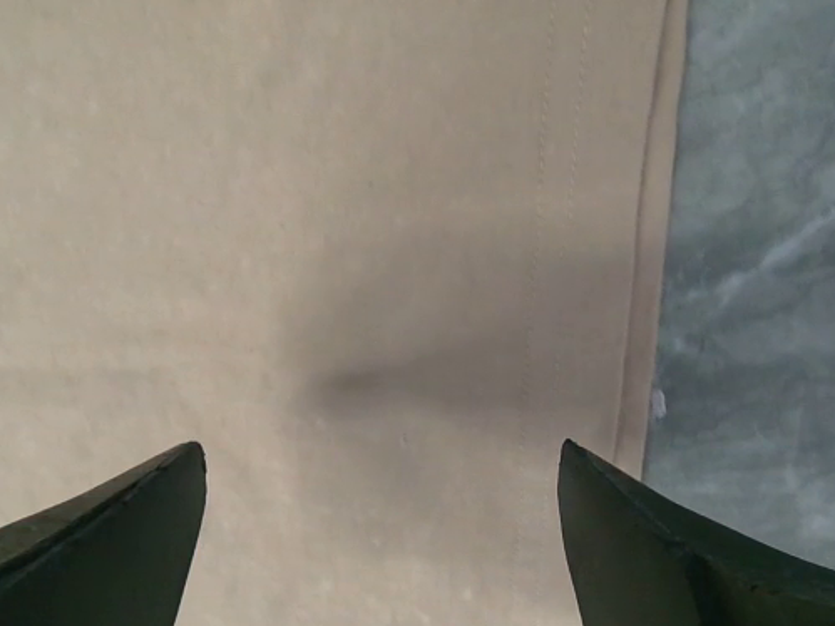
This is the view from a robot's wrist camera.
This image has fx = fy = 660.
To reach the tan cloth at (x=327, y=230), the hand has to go left.
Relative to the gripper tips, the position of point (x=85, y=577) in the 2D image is lower.
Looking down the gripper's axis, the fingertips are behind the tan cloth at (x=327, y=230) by 4.7 centimetres.
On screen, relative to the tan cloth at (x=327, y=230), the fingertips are lower.
